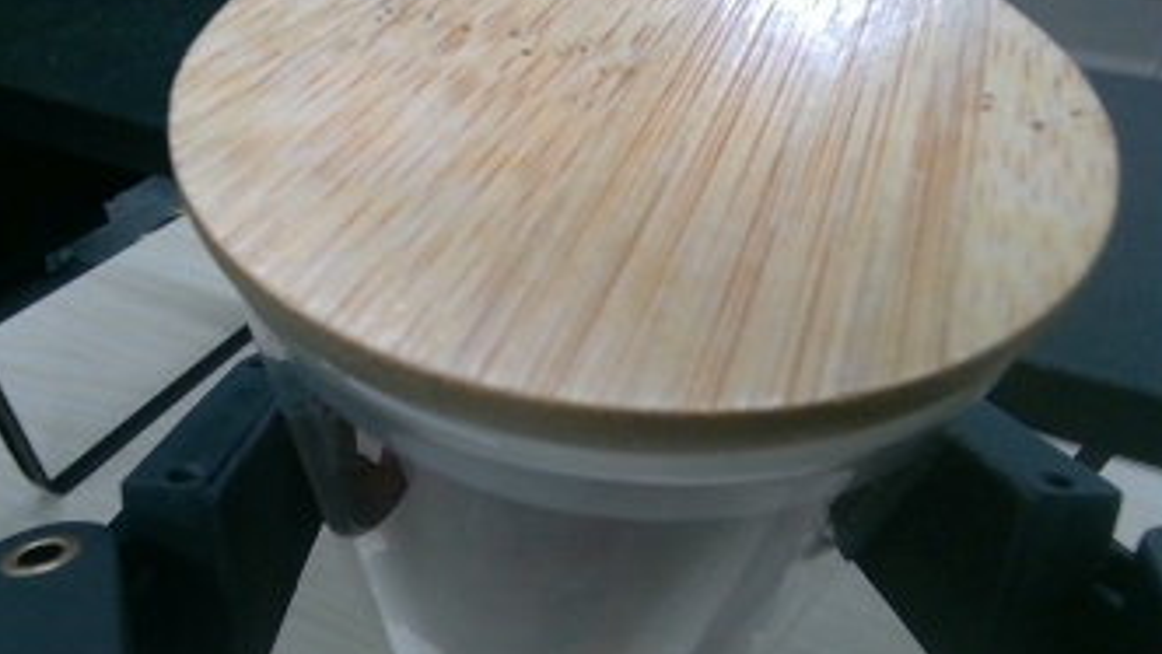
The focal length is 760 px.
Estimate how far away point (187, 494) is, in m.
0.07
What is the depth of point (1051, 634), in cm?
7.5
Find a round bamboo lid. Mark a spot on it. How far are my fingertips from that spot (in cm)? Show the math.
Where the fingertips would meet: at (566, 379), depth ≈ 11.2 cm
Round bamboo lid: at (649, 180), depth ≈ 5.9 cm
Forward = object depth − fingertip depth = 5.9 − 11.2 = -5.3 cm
Right of the fingertips ≈ 0.2 cm
Down from the fingertips ≈ -1.9 cm
Straight-line distance = √(forward² + right² + down²) = √((-5.3)² + 0.2² + (-1.9)²) = 5.6 cm
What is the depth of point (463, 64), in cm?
7.0
